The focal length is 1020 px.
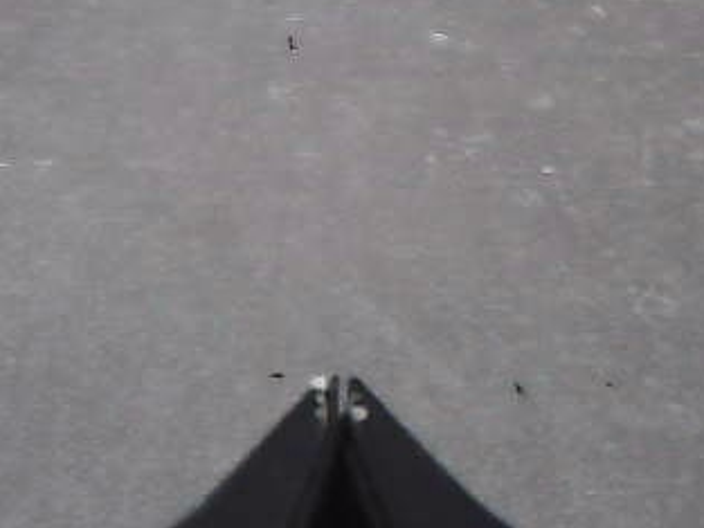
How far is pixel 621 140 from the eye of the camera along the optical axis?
1.456ft

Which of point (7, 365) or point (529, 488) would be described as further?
point (7, 365)

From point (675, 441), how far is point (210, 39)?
0.315 metres

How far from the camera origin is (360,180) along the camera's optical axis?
408 mm

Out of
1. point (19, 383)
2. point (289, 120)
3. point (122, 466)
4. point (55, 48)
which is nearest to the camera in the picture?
point (122, 466)

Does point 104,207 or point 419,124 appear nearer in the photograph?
point 104,207

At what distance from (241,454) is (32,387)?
68 millimetres

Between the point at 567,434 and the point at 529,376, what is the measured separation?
0.025m

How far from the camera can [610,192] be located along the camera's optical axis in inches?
16.14

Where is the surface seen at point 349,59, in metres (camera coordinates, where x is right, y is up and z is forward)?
(-0.001, 0.102, 0.501)

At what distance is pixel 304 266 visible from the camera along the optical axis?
0.359 m

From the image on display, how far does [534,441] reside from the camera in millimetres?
297

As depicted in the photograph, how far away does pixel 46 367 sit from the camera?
0.312 meters

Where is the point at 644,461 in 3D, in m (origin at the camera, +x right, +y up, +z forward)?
(0.082, -0.056, 0.293)

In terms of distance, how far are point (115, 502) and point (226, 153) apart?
0.183 m

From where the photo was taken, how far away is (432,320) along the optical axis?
339 mm

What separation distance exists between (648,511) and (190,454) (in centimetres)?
12.5

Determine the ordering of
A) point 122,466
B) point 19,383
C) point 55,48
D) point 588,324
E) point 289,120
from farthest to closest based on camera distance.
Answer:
point 55,48 > point 289,120 > point 588,324 > point 19,383 > point 122,466

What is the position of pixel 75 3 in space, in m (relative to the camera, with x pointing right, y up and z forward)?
(-0.149, 0.141, 0.542)

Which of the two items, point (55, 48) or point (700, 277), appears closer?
point (700, 277)

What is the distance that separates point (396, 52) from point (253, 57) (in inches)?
2.86

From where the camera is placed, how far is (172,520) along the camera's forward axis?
0.877ft

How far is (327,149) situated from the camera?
427 millimetres
